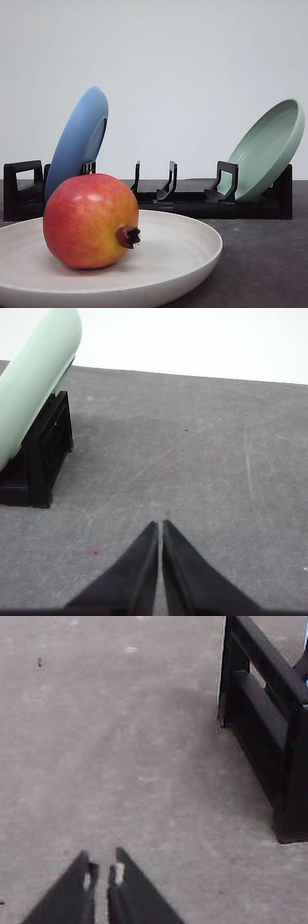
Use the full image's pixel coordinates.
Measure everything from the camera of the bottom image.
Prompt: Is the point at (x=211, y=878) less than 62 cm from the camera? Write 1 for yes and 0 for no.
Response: 1

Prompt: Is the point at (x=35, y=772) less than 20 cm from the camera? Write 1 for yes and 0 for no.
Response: 0

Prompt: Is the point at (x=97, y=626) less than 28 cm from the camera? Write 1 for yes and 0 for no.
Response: 0

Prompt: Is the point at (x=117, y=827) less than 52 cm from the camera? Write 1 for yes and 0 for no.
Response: 1

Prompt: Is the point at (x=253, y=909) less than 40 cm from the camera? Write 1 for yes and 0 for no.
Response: 1

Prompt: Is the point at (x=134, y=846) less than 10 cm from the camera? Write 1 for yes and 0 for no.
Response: 0

